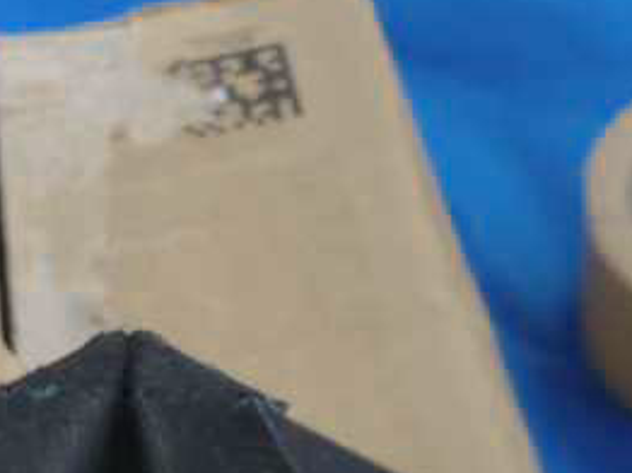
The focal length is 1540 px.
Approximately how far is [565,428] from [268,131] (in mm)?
135

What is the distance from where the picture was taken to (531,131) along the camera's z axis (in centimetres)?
54.8

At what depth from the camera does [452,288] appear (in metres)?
0.347

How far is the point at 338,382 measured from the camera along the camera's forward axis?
1.071 feet

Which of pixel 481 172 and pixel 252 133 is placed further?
pixel 481 172

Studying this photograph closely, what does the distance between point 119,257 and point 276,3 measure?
0.101m

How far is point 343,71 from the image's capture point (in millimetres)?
403

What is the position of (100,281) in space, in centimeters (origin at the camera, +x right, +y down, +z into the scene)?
(-5.0, 1.0, 35.4)

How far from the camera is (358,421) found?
319 millimetres

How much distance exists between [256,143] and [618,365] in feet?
0.447

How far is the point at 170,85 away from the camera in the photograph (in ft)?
1.327

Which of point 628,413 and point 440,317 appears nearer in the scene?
point 440,317

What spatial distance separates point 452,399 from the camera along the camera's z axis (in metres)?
0.321

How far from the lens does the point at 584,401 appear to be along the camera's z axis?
0.461 meters

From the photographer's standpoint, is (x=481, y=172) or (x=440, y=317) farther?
(x=481, y=172)

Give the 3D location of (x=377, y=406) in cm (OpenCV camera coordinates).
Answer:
(1.3, 3.5, 32.1)

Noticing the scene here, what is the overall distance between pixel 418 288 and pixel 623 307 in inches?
4.38

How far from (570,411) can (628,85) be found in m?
0.149

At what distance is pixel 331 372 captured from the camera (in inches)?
12.92

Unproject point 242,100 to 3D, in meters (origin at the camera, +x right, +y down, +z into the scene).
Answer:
(-0.019, -0.035, 0.397)
